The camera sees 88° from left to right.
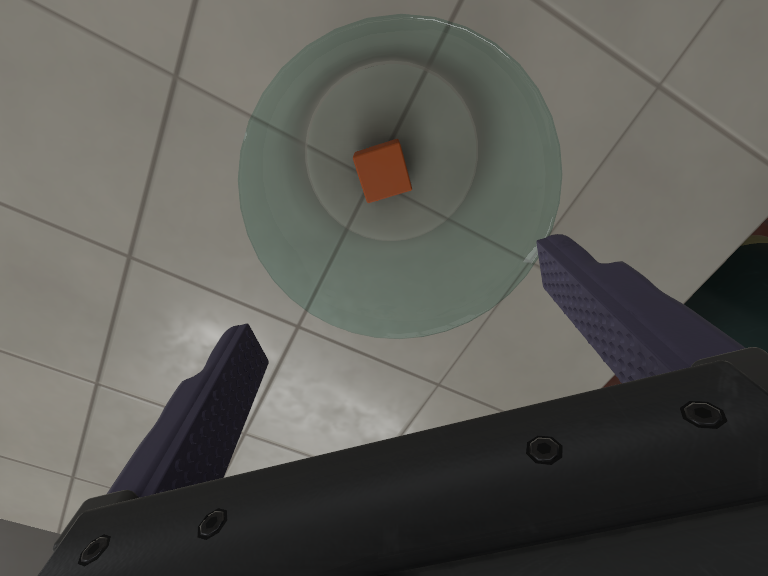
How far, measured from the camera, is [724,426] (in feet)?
0.17

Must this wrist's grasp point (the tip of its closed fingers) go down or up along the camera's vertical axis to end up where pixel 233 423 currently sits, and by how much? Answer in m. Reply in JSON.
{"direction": "down", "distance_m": 0.036}

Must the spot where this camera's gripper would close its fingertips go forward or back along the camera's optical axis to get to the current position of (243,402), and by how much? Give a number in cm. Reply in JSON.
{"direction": "back", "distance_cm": 1.8}

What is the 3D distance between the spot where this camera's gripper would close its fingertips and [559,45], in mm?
384

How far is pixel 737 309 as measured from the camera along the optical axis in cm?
61.0

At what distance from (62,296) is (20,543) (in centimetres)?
151.7

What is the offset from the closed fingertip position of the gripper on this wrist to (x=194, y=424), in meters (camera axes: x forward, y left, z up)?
(-0.044, 0.055, -0.031)

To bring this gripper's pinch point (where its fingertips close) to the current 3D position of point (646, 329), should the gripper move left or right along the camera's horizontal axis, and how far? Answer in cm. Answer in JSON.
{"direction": "right", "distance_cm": 5.4}

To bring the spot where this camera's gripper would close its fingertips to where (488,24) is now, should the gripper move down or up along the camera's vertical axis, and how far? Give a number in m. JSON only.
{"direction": "up", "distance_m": 0.260}

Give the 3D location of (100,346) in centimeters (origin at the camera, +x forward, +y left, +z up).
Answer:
(54.7, 38.7, -8.0)

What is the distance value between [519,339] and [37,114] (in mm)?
616

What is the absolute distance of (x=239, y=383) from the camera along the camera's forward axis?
0.14m

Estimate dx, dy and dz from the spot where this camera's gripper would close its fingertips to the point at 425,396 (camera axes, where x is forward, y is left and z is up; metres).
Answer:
(0.442, -0.058, -0.154)

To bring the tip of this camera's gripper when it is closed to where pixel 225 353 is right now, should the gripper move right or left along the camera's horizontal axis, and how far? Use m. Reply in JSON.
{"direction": "left", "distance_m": 0.058}

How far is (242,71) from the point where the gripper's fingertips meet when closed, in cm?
36.4

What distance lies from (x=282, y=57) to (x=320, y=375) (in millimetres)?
396

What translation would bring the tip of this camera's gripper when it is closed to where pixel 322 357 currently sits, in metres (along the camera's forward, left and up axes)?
(0.407, 0.089, -0.091)

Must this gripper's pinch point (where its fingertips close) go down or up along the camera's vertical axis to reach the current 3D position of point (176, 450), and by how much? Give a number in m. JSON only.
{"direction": "down", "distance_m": 0.034}

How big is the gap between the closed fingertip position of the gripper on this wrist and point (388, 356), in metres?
0.42

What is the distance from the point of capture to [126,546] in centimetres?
6.2
